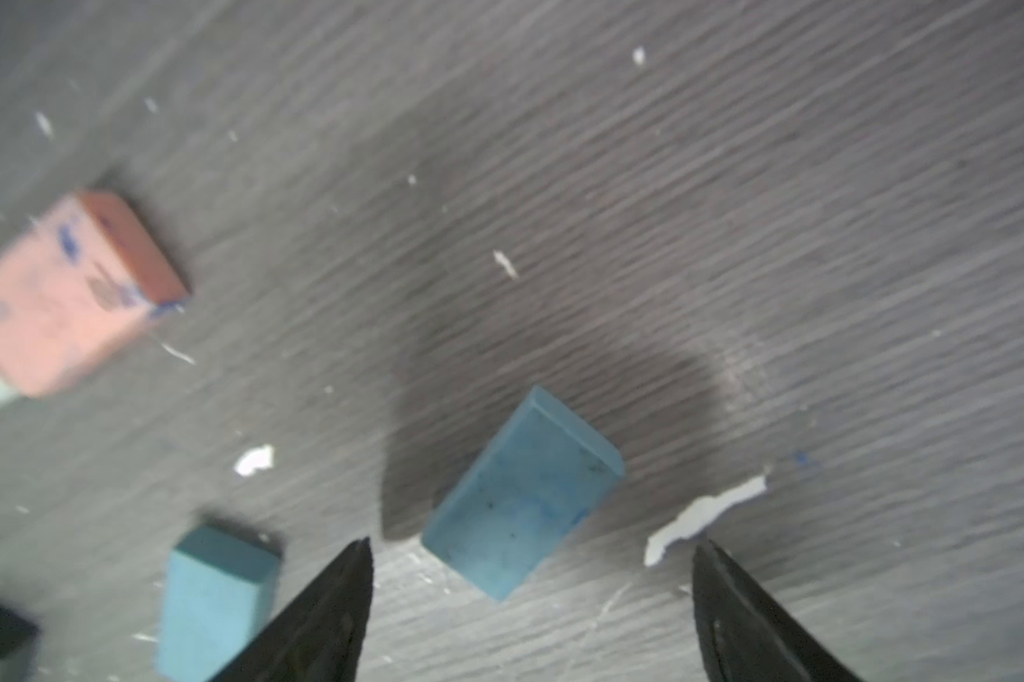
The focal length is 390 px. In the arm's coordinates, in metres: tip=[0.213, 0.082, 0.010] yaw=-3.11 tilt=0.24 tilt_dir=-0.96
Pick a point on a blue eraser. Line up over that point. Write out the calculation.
Blue eraser: pixel (548, 470)
Going straight down, the gripper lands at: (544, 557)
Gap right in the picture ≈ 0.002 m
Gap up in the picture ≈ 0.027 m
Picture right, in the arm's axes = (cos(yaw), sin(yaw)) = (cos(-3.11), sin(-3.11)) = (-1.000, -0.032)
Picture up, in the arm's axes = (-sin(yaw), cos(yaw)) = (0.032, -1.000)
Move = gap right · picture right + gap up · picture up = 0.002 · (-1.000, -0.032) + 0.027 · (0.032, -1.000) = (-0.001, -0.027) m
Target = tip + move = (0.213, 0.082) + (-0.001, -0.027) = (0.212, 0.055) m
Distance to move = √((-0.001)² + (-0.027)²) = 0.027 m
Lined up before the move (within 0.02 m)? 0.027 ≥ 0.02, so no
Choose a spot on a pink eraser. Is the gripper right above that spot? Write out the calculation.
Pink eraser: pixel (90, 281)
Going straight down, the gripper lands at: (544, 557)
Gap right in the picture ≈ -0.093 m
Gap up in the picture ≈ 0.063 m
Picture right, in the arm's axes = (cos(yaw), sin(yaw)) = (cos(-3.11), sin(-3.11)) = (-1.000, -0.032)
Picture up, in the arm's axes = (-sin(yaw), cos(yaw)) = (0.032, -1.000)
Move = gap right · picture right + gap up · picture up = -0.093 · (-1.000, -0.032) + 0.063 · (0.032, -1.000) = (0.095, -0.060) m
Target = tip + move = (0.213, 0.082) + (0.095, -0.060) = (0.308, 0.022) m
Distance to move = √(0.095² + (-0.060)²) = 0.112 m
Lined up (within 0.02 m)? 0.112 ≥ 0.02, so no
